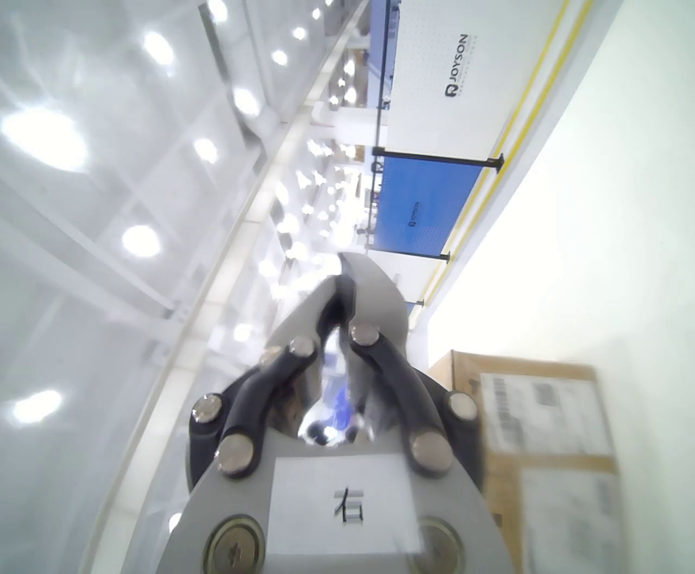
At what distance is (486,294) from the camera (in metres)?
0.572

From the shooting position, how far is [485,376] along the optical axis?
0.251 metres

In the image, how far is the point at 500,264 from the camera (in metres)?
0.520

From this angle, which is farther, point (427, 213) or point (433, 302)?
point (433, 302)

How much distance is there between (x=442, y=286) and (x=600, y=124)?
3641mm

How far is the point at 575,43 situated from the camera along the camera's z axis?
1364 mm

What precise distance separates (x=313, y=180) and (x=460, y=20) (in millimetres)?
7113

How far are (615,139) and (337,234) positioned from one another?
24.992ft

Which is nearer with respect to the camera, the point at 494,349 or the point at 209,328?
the point at 494,349

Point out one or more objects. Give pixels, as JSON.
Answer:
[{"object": "box", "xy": [542, 423]}]

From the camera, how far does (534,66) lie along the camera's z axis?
5.618ft

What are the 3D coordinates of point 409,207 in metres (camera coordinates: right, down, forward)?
(0.790, -0.820, 3.016)

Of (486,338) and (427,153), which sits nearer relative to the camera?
(486,338)

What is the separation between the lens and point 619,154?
26.2 cm

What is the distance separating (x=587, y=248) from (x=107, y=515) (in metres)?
6.214

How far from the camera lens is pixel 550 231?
1.234 ft

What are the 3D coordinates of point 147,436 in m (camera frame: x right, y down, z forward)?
(-3.169, 2.594, 4.131)

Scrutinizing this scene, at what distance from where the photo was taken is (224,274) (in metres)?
5.646
